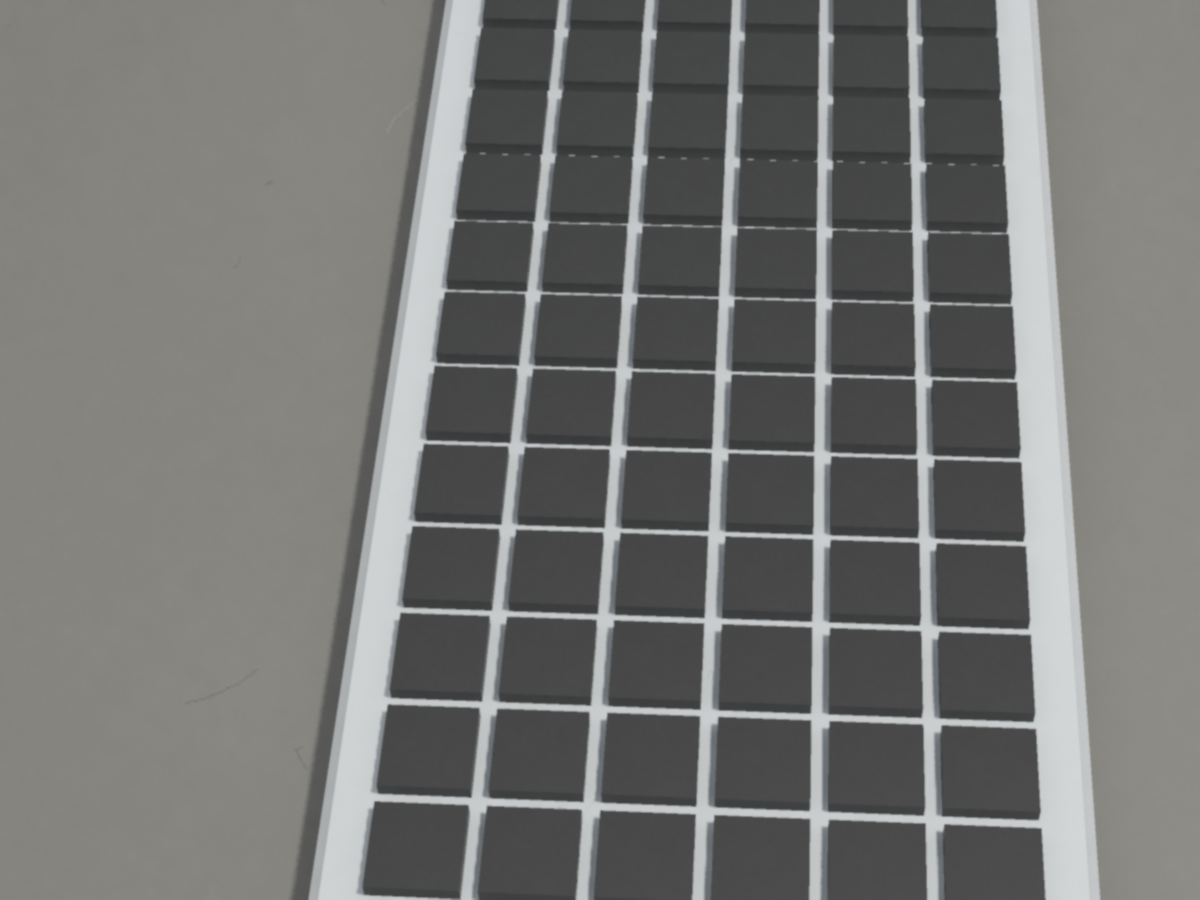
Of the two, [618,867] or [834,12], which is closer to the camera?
[618,867]

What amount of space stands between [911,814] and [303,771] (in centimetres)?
10.8

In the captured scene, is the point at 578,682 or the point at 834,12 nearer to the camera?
the point at 578,682

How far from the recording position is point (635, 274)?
474 mm

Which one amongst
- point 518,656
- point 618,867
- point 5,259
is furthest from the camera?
point 5,259

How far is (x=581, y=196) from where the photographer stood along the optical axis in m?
0.48

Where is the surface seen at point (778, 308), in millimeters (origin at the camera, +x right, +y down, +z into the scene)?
(35, -28, 464)

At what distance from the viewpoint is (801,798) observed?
0.40 meters

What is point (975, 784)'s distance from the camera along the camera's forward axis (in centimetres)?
39.8

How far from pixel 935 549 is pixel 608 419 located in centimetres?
6.6

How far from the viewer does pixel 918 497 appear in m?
0.43

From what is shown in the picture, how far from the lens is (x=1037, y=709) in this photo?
41.0 centimetres

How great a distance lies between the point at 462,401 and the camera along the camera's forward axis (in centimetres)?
45.2

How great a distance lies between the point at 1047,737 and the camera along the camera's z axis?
406mm

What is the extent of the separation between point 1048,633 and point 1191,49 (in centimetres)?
17.1

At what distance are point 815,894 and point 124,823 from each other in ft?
0.40

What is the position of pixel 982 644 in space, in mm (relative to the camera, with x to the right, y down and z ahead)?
(67, 34, 415)

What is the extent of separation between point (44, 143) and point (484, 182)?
105mm

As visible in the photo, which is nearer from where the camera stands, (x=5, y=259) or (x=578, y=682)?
(x=578, y=682)

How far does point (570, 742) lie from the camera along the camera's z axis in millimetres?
405

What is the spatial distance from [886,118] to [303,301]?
4.98 inches

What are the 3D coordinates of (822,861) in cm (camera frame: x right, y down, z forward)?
(3.7, 6.8, 39.3)

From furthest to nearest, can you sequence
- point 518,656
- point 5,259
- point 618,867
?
point 5,259, point 518,656, point 618,867
